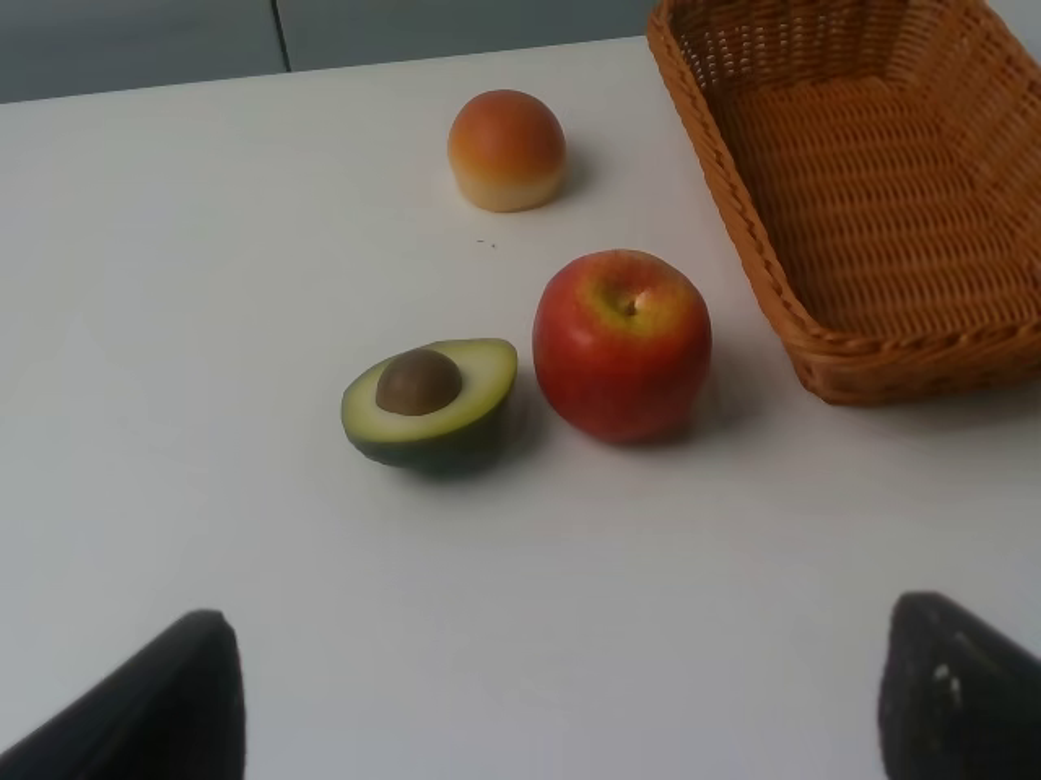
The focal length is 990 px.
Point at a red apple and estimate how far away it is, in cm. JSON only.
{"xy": [623, 332], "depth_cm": 42.3}
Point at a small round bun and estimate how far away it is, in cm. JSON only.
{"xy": [508, 150], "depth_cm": 54.4}
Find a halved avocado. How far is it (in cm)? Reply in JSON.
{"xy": [428, 413], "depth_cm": 43.4}
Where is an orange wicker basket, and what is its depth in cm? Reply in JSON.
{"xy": [866, 130], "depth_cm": 59.5}
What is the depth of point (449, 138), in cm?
56.7
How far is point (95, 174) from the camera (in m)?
0.594
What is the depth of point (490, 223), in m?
0.564
